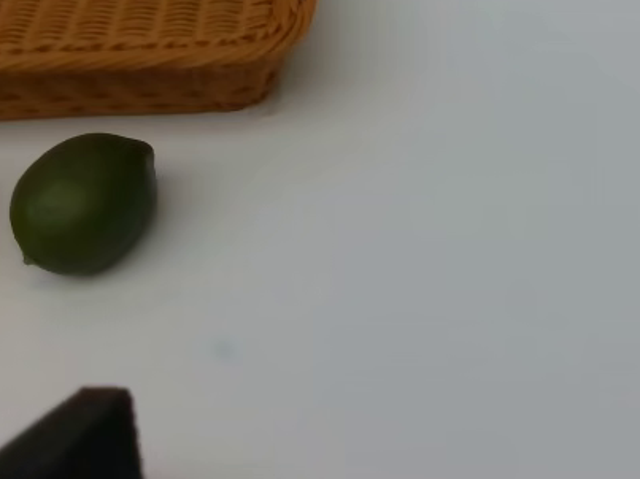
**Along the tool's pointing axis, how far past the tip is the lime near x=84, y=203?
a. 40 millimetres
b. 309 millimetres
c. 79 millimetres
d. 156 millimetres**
b

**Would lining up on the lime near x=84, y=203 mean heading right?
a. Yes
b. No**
b

